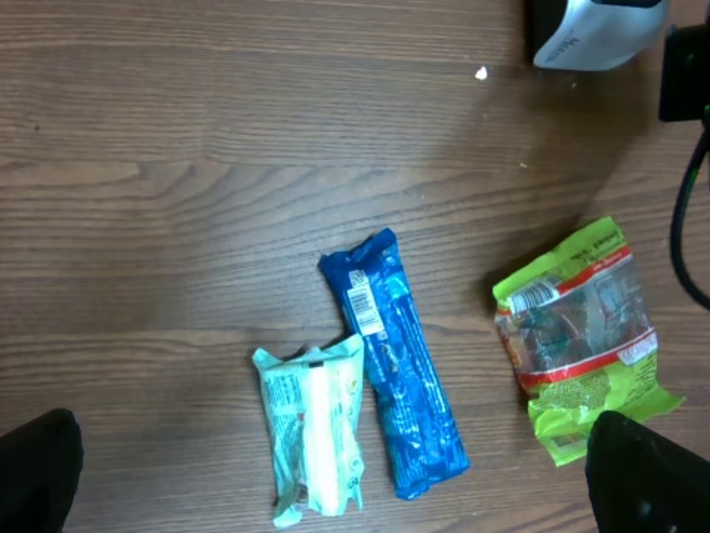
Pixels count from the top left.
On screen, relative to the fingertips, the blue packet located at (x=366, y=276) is higher.
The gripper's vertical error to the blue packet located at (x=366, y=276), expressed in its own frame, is 9 centimeters down.
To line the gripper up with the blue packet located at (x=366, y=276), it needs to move 3 centimeters to the right.
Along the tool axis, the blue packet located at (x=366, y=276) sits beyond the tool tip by 24 centimeters.
